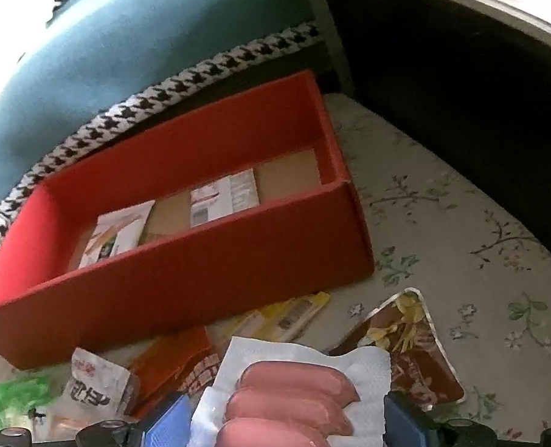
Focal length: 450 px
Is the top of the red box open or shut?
Open
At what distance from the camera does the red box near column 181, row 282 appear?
About 25.4 cm.
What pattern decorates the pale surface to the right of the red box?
The pale surface is decorated with a pattern of small flowers and leafy stems.
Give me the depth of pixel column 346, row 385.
Roughly 13.1 cm.
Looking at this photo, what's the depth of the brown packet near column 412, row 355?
Roughly 20.4 cm.
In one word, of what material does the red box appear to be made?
Cardboard
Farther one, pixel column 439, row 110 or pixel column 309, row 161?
The more distant is pixel column 309, row 161.
